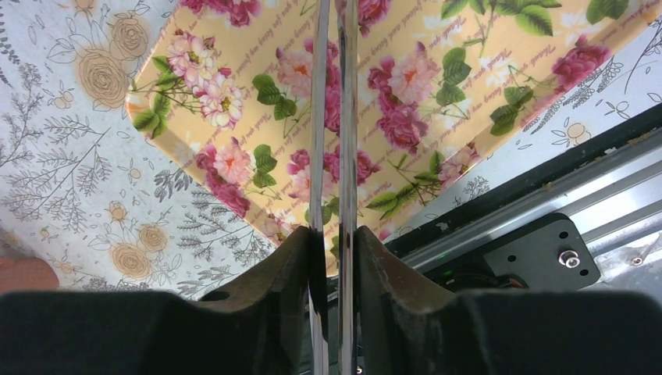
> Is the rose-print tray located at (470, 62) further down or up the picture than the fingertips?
up
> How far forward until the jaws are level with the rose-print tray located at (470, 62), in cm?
12.3 cm
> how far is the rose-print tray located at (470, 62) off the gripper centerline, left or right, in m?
0.089 m right
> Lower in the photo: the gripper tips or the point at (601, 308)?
the point at (601, 308)
